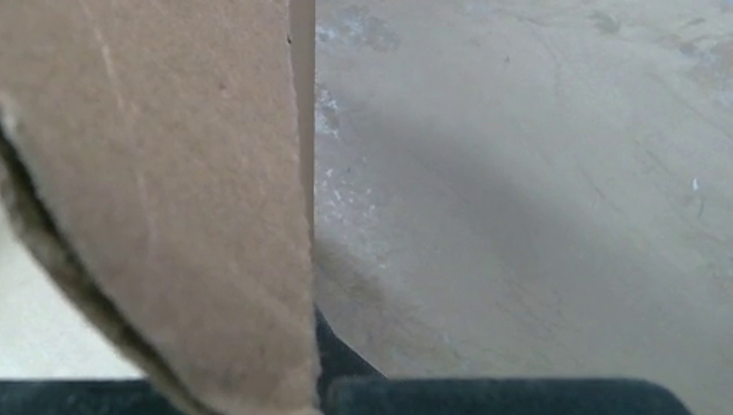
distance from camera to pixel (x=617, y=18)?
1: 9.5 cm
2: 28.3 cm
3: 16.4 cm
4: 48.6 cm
4

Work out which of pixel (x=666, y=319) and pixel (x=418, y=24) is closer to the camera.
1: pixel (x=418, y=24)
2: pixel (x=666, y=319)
2

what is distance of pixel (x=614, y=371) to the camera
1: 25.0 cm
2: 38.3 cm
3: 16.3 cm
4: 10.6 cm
2

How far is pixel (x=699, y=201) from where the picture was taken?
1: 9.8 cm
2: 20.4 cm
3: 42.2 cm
3

